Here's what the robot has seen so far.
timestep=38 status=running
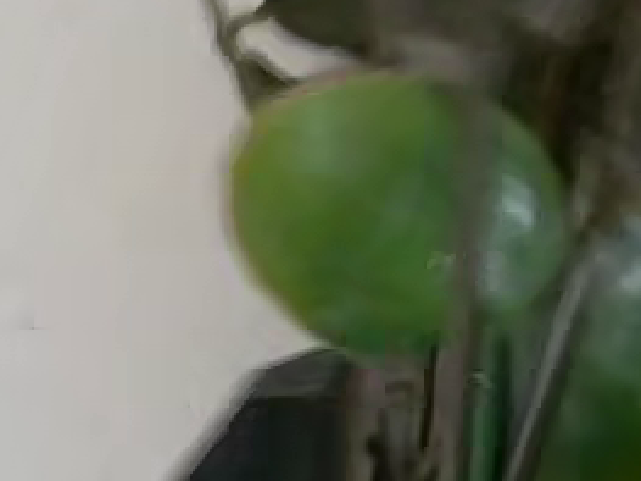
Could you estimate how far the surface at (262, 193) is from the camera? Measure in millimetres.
approximately 82 millimeters
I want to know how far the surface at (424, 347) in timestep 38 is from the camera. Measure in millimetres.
approximately 81 millimeters
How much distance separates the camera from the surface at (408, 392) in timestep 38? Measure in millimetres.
approximately 84 millimeters
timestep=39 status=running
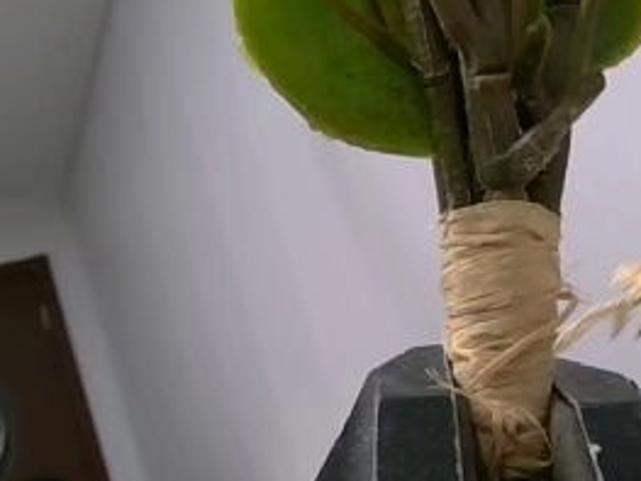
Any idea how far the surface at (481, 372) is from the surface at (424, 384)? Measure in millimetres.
approximately 6 millimeters
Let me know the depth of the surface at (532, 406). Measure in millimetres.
approximately 82 millimeters
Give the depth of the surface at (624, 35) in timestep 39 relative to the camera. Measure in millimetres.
approximately 99 millimeters
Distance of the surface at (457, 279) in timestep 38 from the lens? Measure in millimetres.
approximately 79 millimeters
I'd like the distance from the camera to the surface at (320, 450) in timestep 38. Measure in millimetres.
approximately 79 millimeters
